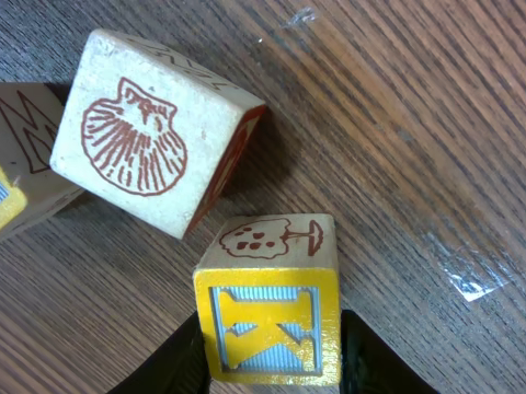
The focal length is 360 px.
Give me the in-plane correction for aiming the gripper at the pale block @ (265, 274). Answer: That's 0.1 inches to the left and 1.1 inches up.
